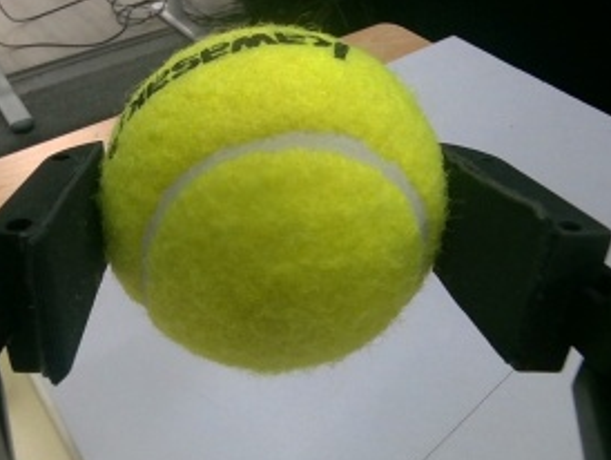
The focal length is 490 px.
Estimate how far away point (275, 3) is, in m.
1.935
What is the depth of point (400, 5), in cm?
146.9
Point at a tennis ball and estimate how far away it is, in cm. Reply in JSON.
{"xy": [273, 195], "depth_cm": 6.2}
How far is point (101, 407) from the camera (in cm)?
27.2
